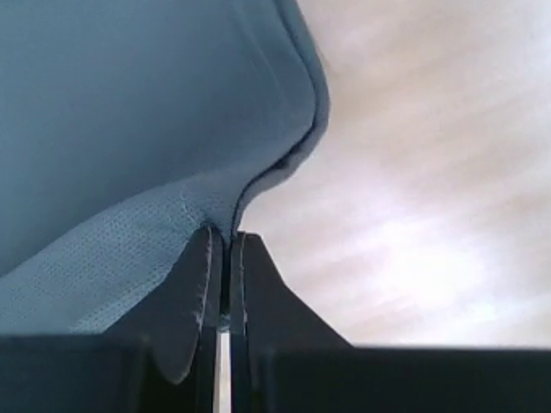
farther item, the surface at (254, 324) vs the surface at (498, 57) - The surface at (498, 57).
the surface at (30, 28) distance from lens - 27.0 cm.
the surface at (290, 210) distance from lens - 29.2 cm.
